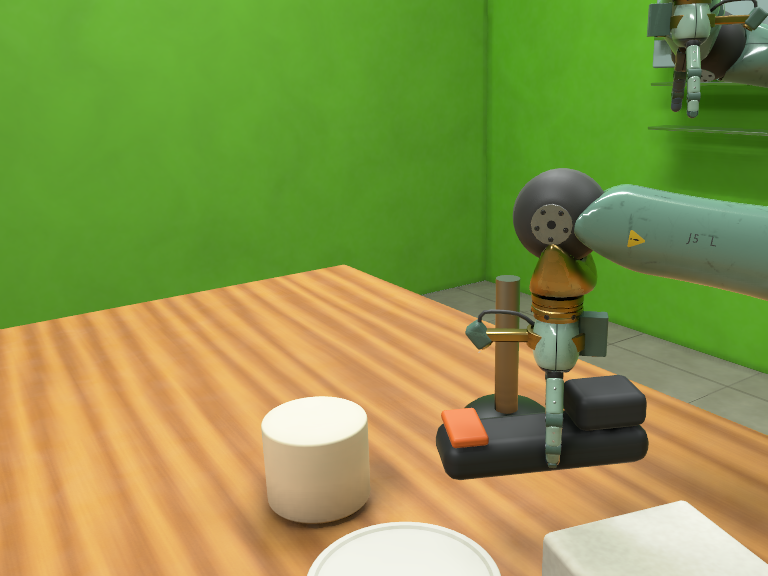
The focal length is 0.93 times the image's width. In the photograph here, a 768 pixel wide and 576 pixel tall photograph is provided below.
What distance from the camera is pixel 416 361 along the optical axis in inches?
40.40

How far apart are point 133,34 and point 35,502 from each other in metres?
2.81

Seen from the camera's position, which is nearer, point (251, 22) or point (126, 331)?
point (126, 331)

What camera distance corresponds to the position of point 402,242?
161.51 inches

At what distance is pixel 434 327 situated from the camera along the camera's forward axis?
3.804ft

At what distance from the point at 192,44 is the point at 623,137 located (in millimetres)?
2048

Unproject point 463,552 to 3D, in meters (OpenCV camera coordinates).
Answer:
(0.053, 0.176, 0.479)

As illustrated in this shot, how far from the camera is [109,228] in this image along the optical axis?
10.567ft

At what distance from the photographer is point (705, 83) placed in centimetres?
281.0

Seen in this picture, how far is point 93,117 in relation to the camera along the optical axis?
10.112 feet

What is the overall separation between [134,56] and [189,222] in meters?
0.77

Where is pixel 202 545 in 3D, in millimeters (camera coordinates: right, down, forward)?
(-161, 229, 638)

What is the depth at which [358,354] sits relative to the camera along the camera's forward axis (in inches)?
41.70

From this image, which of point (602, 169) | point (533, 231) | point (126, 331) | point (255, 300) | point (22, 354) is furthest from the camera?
point (602, 169)

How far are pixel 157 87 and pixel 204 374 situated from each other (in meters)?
2.53

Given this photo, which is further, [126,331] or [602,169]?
[602,169]

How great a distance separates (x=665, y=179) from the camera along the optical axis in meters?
3.27

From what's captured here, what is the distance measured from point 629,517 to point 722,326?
2.96 metres

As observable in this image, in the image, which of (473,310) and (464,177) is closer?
(473,310)

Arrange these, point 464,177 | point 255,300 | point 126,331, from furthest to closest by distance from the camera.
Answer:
point 464,177
point 255,300
point 126,331

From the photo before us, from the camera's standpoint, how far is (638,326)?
355.7 centimetres

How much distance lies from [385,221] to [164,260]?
1.24 meters

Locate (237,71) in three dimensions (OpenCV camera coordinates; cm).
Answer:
(-68.7, -101.5, 337.1)
